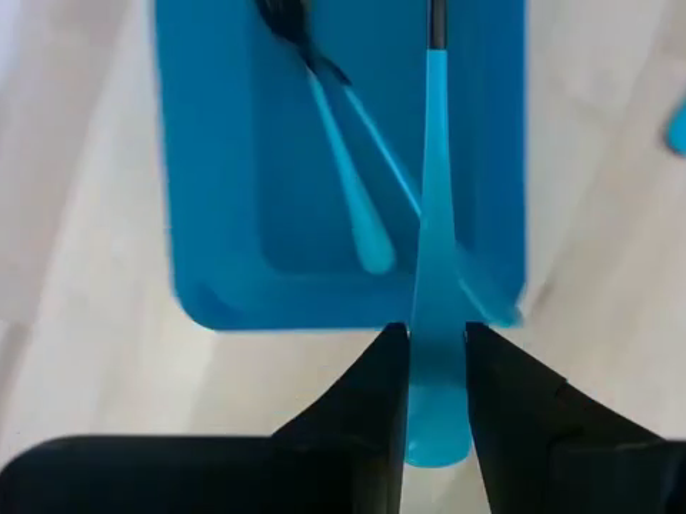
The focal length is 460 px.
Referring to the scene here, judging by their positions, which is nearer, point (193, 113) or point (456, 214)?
point (193, 113)

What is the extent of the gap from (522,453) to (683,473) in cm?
3.4

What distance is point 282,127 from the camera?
22.4cm

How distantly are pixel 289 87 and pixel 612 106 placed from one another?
150 millimetres

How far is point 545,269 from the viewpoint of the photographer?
0.215 m

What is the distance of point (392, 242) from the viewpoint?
0.222m

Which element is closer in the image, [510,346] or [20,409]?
[510,346]

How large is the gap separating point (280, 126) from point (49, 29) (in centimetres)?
12.3

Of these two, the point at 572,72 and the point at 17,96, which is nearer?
the point at 572,72

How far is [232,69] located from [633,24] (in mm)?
181

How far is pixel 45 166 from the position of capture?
0.814 feet

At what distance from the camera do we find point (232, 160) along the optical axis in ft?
0.684

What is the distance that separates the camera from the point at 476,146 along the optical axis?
211 mm

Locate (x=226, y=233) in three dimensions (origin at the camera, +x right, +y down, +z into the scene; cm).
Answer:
(-4.9, -1.0, 20.6)

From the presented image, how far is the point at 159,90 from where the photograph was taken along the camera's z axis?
16.3 cm

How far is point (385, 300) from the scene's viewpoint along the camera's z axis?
0.192 m

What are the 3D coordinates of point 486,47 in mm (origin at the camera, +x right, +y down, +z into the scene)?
(64, -93, 200)
